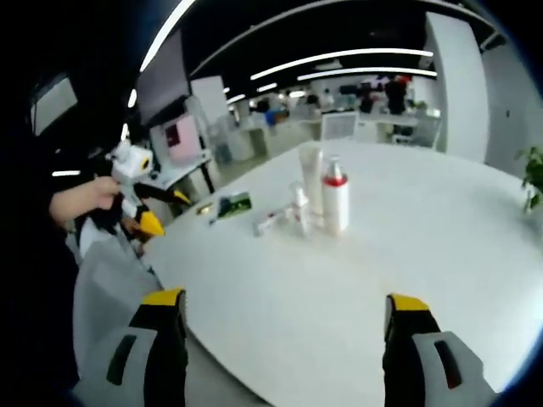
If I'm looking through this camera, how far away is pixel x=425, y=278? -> Looks like 225 millimeters.
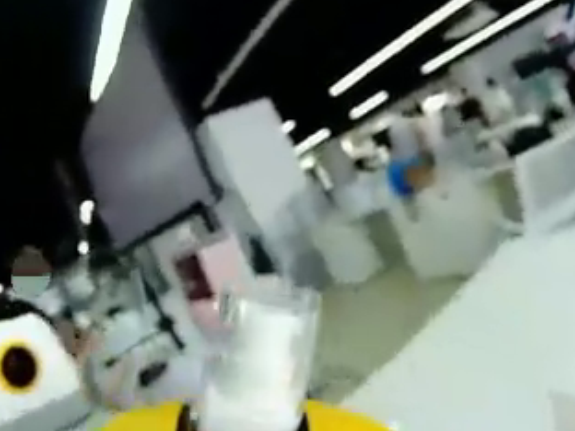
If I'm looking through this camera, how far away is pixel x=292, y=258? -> Looks like 4566 millimeters.
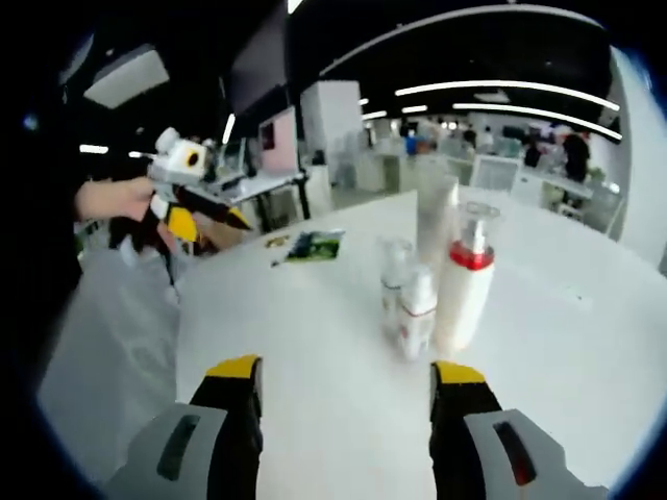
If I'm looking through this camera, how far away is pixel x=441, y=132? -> Looks like 3798 millimeters.
